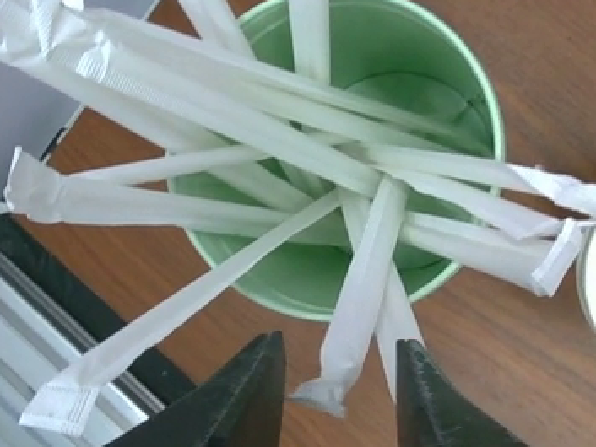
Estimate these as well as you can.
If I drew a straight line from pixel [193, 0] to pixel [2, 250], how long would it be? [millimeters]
302
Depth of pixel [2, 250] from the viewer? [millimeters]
435
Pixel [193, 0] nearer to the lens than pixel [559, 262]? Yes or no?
no
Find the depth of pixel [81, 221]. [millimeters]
177
